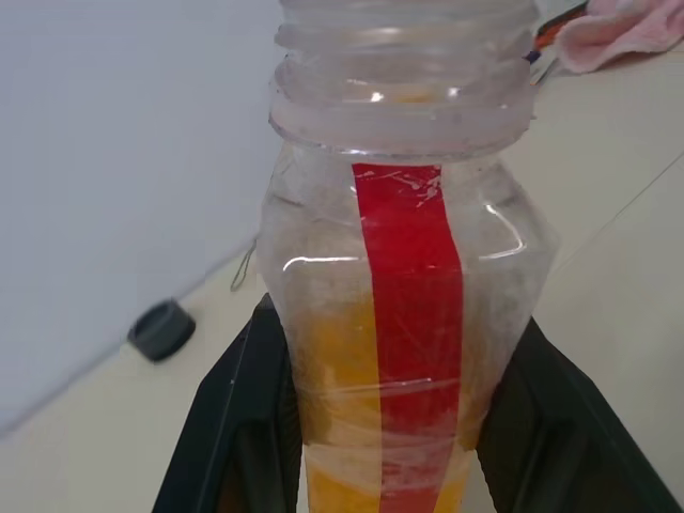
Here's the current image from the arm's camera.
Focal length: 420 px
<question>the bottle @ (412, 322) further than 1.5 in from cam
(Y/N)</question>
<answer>Y</answer>
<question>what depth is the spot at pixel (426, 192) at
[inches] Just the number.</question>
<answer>2.5</answer>
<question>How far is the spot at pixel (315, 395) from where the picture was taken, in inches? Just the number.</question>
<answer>2.6</answer>
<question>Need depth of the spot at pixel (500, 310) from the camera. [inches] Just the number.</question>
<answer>2.4</answer>
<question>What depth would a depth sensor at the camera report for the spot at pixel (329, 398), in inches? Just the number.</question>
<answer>2.6</answer>
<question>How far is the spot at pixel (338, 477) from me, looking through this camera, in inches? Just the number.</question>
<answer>2.9</answer>
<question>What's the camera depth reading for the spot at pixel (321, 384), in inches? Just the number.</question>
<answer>2.5</answer>
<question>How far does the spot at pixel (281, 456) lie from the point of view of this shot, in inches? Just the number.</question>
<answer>2.5</answer>
